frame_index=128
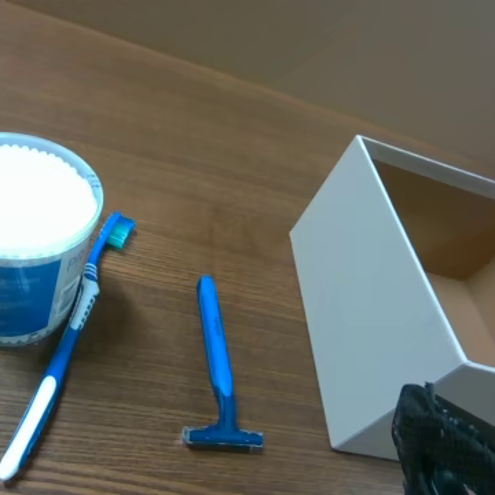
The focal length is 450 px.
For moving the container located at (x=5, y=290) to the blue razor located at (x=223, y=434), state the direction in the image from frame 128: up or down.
down
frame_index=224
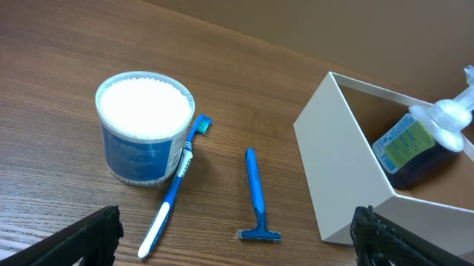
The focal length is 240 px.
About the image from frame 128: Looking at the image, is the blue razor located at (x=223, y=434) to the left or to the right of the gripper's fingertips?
right
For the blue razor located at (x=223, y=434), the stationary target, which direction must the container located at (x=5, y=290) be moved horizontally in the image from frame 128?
right
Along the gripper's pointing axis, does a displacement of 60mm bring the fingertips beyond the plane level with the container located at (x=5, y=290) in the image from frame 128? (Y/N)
N
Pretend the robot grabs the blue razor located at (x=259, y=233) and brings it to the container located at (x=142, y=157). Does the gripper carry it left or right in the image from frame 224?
left
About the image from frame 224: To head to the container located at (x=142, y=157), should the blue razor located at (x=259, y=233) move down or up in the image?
up
